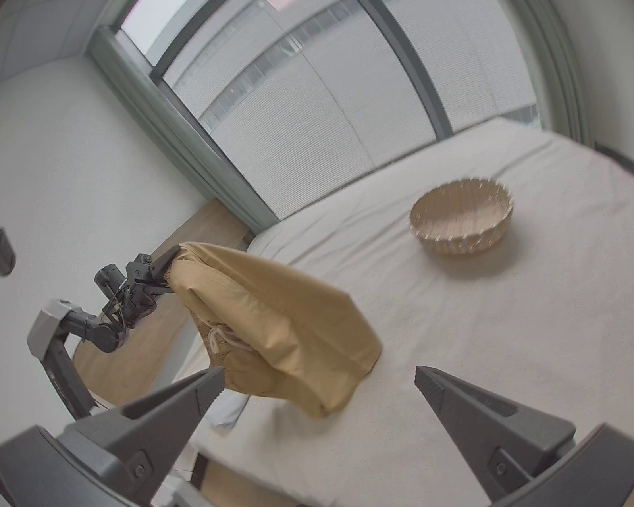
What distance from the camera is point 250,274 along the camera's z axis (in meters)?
0.34

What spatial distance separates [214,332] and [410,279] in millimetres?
450

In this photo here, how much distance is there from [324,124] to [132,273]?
134.6 centimetres

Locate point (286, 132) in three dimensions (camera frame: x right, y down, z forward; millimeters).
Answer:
(-209, -828, 1298)

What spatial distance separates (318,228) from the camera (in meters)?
1.06

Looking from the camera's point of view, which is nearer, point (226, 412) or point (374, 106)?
point (226, 412)

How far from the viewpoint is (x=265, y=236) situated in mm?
1546

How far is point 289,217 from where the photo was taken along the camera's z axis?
1567 millimetres

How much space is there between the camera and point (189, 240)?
1.21 metres

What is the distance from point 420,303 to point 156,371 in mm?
1170

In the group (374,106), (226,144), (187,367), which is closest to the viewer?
(187,367)

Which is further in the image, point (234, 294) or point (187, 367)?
point (187, 367)

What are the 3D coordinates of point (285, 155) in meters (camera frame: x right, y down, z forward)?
(-0.226, -0.701, 1.394)

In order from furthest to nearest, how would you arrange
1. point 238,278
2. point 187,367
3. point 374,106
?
point 374,106 → point 187,367 → point 238,278

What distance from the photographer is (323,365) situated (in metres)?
0.36

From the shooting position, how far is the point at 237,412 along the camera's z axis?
46.1 cm

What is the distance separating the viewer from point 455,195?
1.790ft

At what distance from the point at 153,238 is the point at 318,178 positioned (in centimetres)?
118.1

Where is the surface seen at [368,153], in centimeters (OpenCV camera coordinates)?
(34.3, -68.0, 129.9)

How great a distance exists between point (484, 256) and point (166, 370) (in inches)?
52.74

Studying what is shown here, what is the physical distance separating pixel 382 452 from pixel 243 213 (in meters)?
1.66

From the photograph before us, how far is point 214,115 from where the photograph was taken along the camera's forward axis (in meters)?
1.28

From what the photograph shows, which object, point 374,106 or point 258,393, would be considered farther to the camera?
point 374,106
